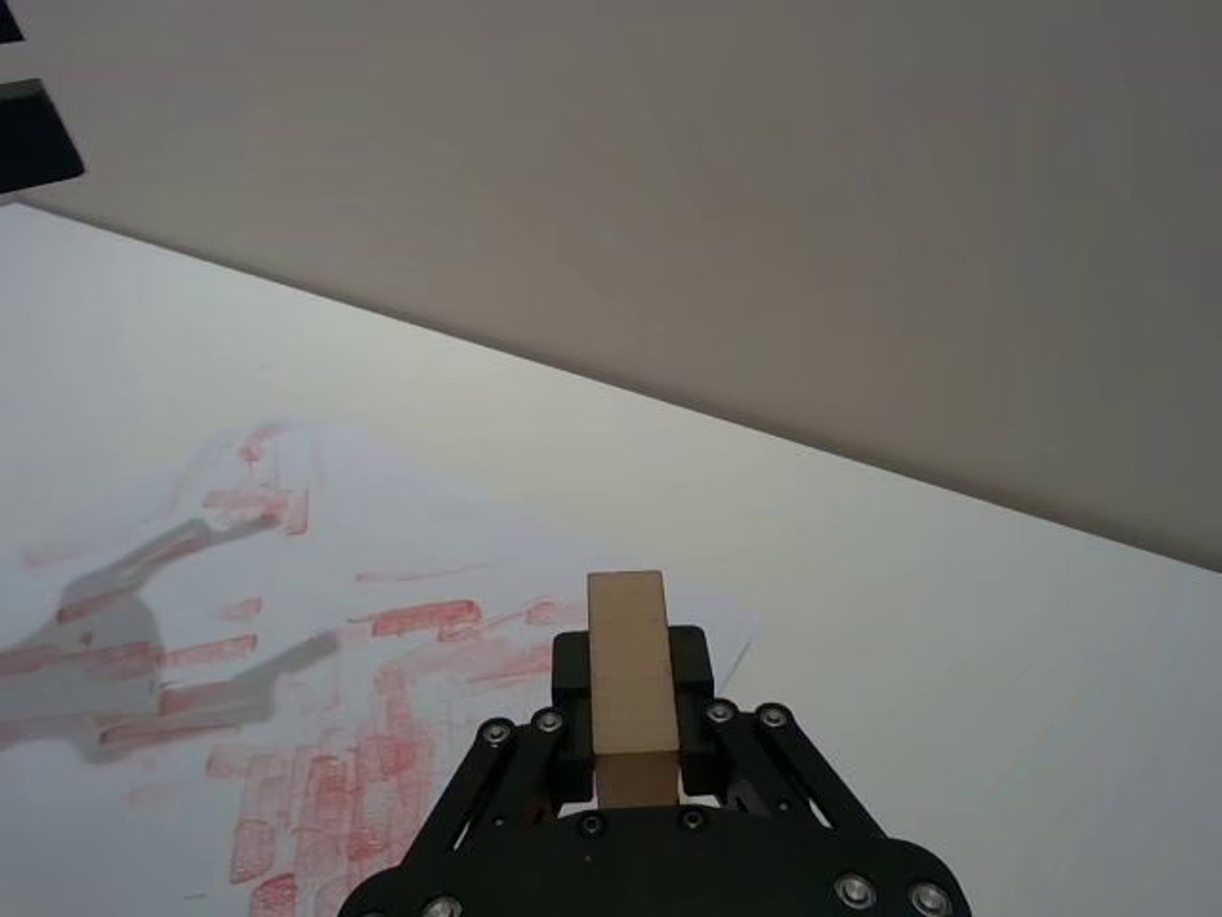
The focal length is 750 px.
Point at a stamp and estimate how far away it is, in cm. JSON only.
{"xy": [629, 677], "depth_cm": 15.1}
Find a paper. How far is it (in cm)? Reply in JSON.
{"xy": [289, 652], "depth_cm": 27.5}
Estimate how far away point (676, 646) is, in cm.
15.6
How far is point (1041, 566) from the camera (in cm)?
31.7
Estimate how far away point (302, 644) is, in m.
0.278
